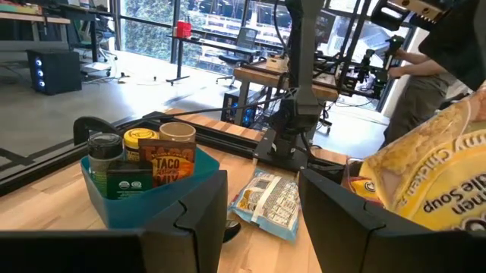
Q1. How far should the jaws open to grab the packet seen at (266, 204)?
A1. 3.9 inches

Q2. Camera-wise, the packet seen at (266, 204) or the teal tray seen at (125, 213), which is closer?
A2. the teal tray

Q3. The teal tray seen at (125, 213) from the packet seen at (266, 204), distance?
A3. 8.0 inches

